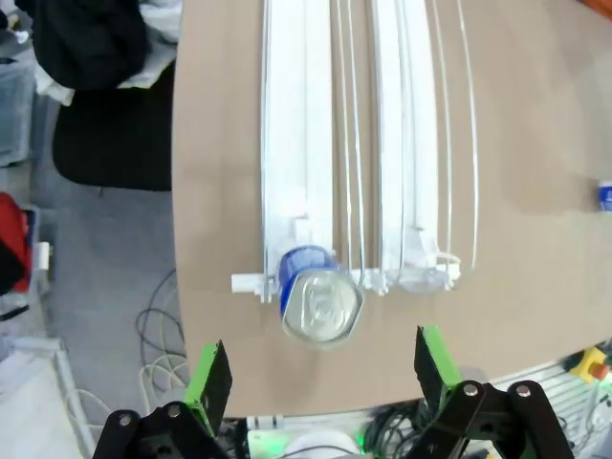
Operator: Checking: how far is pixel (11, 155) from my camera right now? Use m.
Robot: 0.975 metres or so.
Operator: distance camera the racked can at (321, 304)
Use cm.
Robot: 21.1 centimetres from the camera.
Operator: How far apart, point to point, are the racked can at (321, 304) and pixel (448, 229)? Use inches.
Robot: I get 8.7 inches.
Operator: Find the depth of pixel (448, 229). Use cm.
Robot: Around 36.6 centimetres.
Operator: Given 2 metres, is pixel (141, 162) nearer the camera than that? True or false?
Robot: true
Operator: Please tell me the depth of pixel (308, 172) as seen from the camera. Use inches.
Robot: Depth: 13.1 inches.
